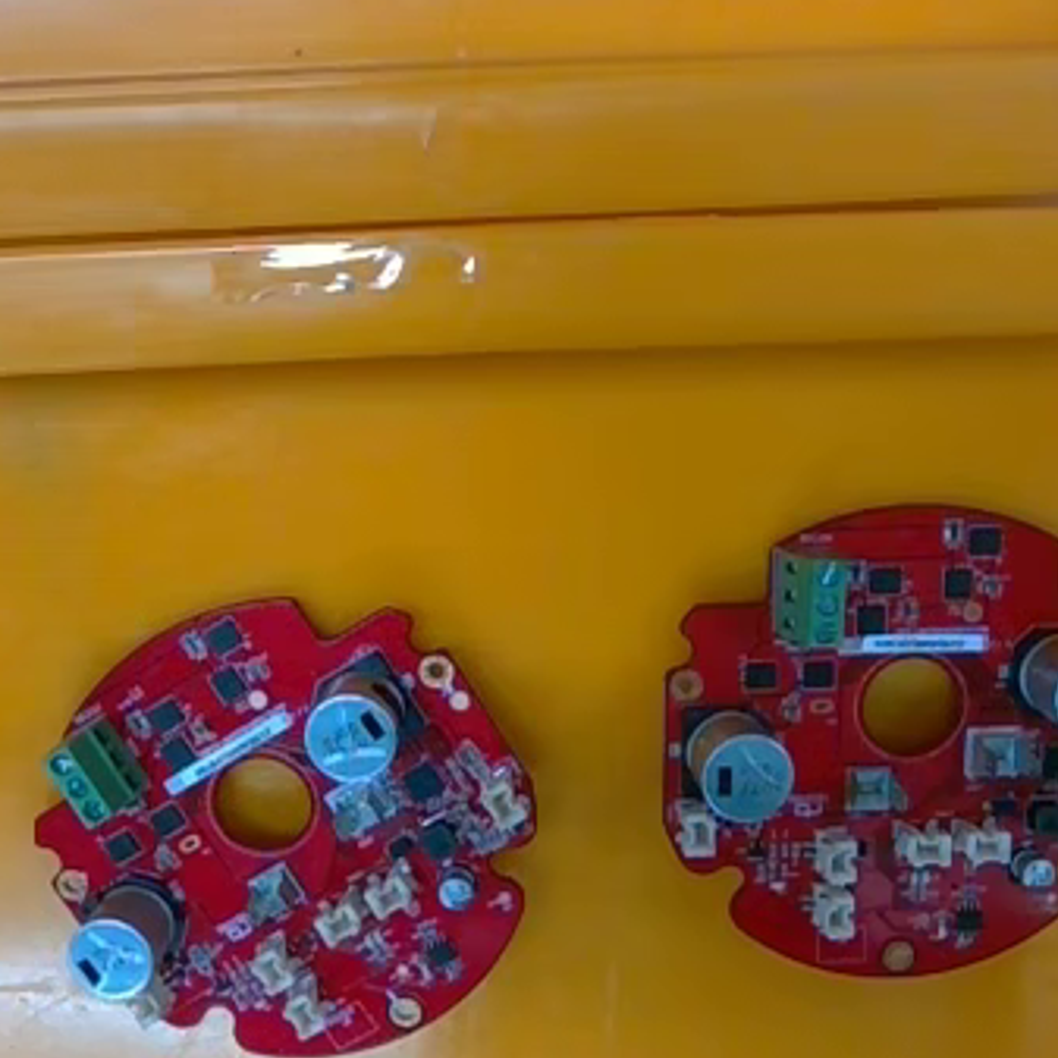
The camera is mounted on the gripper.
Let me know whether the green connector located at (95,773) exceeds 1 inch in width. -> No
